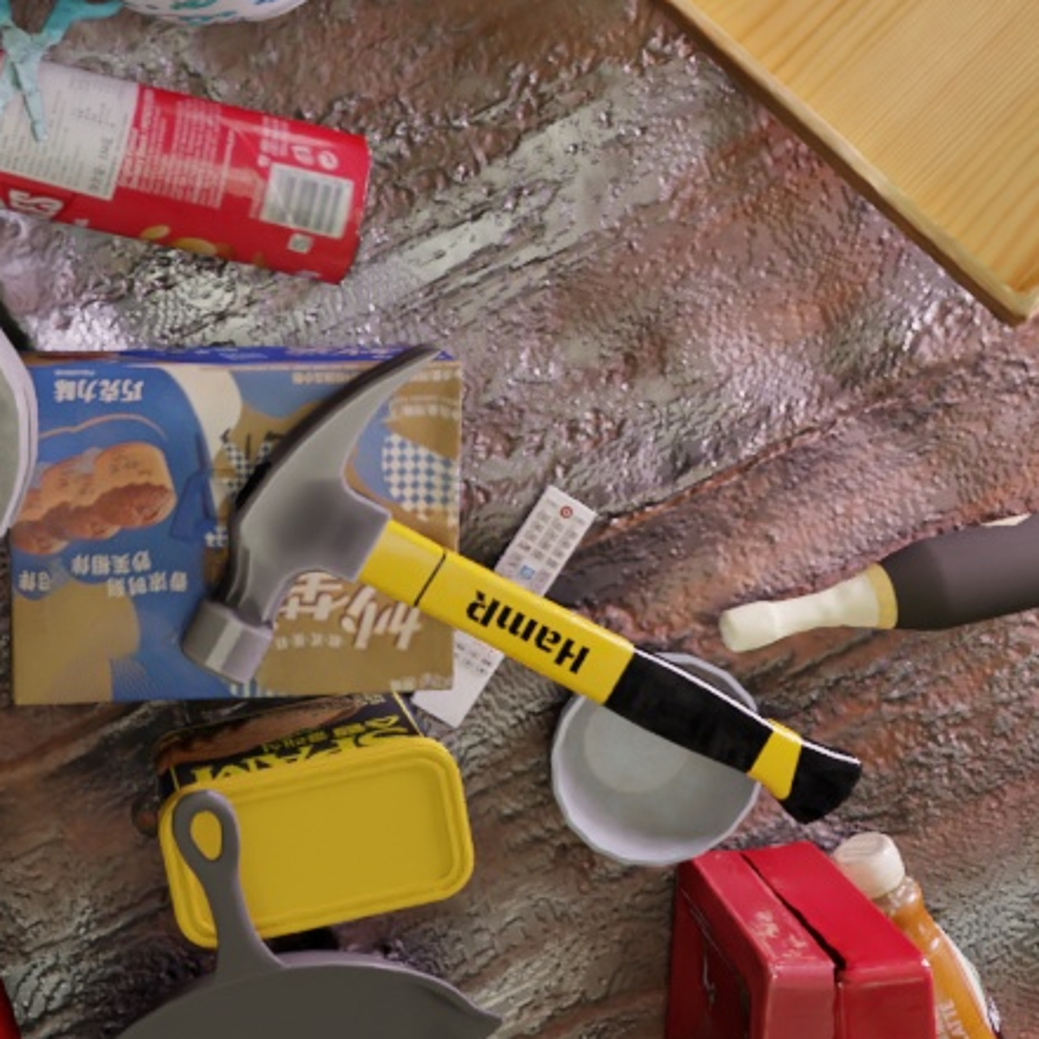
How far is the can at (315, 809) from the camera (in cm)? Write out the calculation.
Edge pixels: (160, 853), (462, 782)
True span across the view ≈ 14.4 cm
Apparent span = sqrt((462 - 160)^2 + (853 - 782)^2) = 310 px
Focal length ≈ 2160 px
Depth = focal length * true span / apparent span = 2160 * 14.4 / 310 = 100.3 cm
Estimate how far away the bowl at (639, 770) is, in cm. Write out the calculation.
Edge pixels: (551, 788), (761, 788)
True span across the view ≈ 10.3 cm
Apparent span = 761 - 551 = 210 px
Depth = focal length * true span / apparent span = 2160 * 10.3 / 210 = 105.9 cm
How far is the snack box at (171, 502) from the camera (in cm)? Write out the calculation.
Edge pixels: (9, 533), (461, 533)
True span across the view ≈ 20.7 cm
Apparent span = 461 - 9 = 452 px
Depth = focal length * true span / apparent span = 2160 * 20.7 / 452 = 98.9 cm
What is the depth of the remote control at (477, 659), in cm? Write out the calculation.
Edge pixels: (573, 497), (430, 716)
True span across the view ≈ 12.6 cm
Apparent span = sqrt((573 - 430)^2 + (716 - 497)^2) = 262 px
Depth = focal length * true span / apparent span = 2160 * 12.6 / 262 = 103.9 cm
